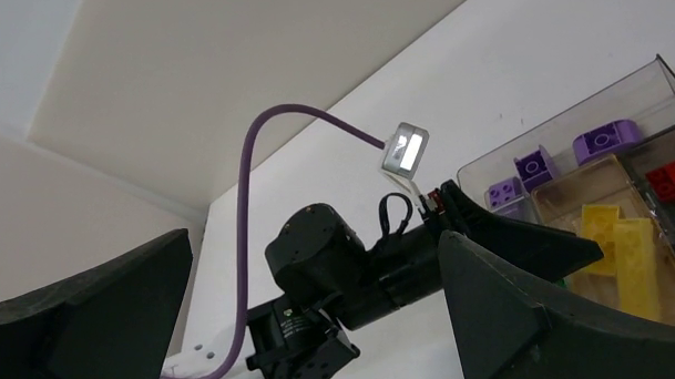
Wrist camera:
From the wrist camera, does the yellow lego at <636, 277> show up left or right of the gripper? right
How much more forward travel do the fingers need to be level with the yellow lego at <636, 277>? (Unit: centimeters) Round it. approx. 10 cm
